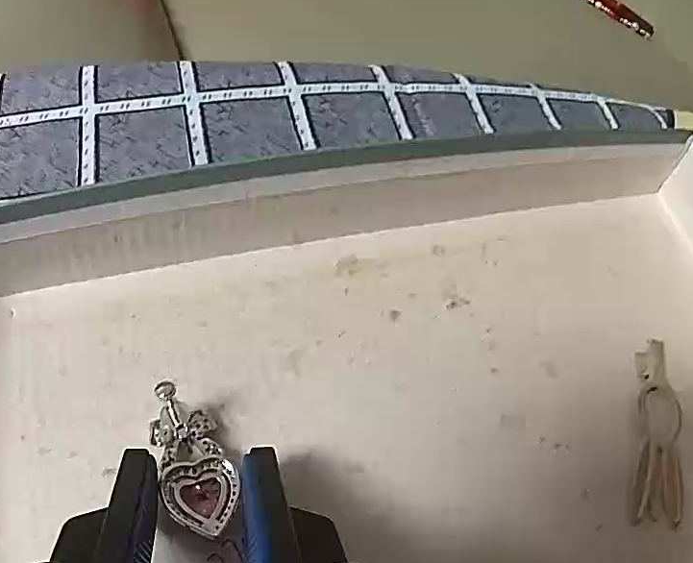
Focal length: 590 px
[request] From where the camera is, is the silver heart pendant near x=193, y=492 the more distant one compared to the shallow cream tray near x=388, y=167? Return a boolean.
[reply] False
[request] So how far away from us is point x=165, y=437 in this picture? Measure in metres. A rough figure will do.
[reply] 0.13m
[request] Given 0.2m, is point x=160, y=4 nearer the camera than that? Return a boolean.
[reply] False
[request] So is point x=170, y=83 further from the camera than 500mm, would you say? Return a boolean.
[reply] False
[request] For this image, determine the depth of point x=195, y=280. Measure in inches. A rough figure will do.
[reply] 6in
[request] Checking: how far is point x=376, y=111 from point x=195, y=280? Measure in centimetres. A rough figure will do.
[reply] 11cm
